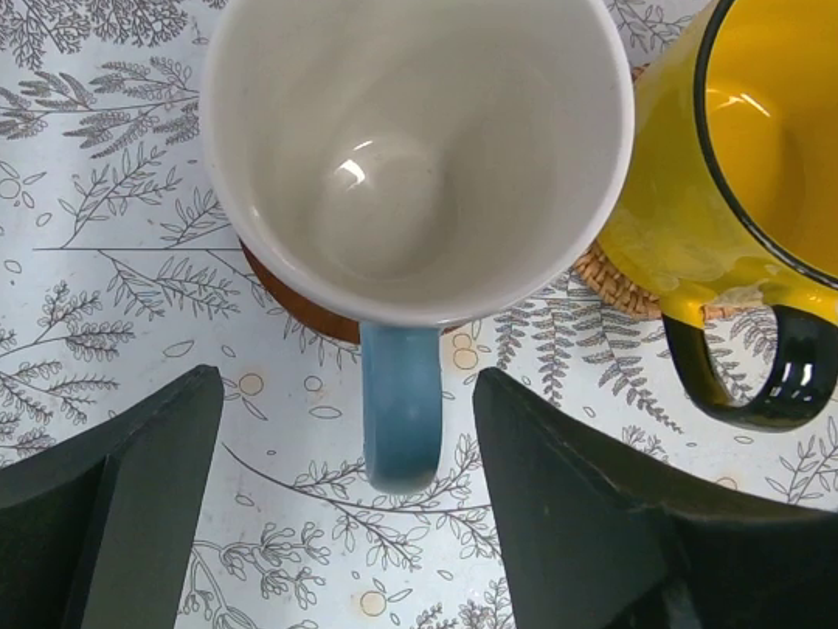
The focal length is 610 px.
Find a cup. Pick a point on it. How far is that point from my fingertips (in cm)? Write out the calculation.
Where the fingertips would meet: pixel (345, 380), depth ≈ 14.9 cm
Cup: pixel (416, 90), depth ≈ 16.5 cm
Forward = object depth − fingertip depth = 16.5 − 14.9 = 1.6 cm
Right of the fingertips ≈ 1.9 cm
Down from the fingertips ≈ -7.7 cm
Total distance = √(forward² + right² + down²) = √(1.6² + 1.9² + (-7.7)²) = 8.1 cm
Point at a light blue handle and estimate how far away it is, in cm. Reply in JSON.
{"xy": [404, 390], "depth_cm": 12.3}
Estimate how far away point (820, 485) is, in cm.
21.7
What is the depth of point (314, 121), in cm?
16.3
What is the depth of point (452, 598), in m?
0.213
